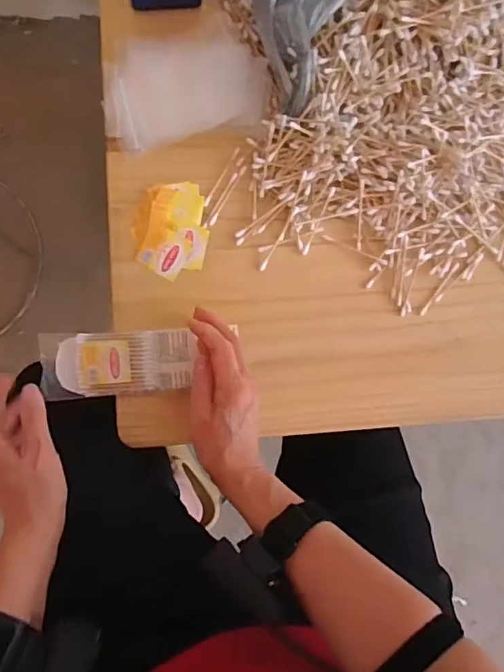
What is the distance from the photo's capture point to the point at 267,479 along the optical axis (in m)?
0.421

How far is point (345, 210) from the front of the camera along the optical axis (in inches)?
20.86

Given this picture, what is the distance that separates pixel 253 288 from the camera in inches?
20.59

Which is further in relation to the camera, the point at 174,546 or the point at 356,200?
the point at 174,546

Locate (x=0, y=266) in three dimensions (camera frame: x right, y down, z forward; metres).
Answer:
(-0.441, -0.122, 0.909)

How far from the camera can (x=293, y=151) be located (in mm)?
515

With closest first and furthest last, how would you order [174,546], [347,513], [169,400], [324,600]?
1. [324,600]
2. [169,400]
3. [347,513]
4. [174,546]

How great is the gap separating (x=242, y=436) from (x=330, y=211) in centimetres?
24.7

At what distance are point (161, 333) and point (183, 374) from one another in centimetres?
4.4

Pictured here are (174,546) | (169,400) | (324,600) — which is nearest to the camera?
(324,600)

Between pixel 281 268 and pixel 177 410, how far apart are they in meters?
0.172

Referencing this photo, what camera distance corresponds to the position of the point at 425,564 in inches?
21.32

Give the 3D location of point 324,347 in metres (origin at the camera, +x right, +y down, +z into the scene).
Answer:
(0.072, 0.012, 0.532)

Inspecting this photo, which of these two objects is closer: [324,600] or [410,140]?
[324,600]

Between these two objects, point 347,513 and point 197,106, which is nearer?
point 197,106

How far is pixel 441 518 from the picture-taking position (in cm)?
99.4

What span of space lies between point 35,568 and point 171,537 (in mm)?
301

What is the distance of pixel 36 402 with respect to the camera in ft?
1.415

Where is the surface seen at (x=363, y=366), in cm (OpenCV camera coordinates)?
(11.4, 3.1, 53.9)

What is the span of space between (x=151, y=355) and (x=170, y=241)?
11.1 cm

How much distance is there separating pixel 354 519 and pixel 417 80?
1.497ft

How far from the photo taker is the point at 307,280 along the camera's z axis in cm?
53.0

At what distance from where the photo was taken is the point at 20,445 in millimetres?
417
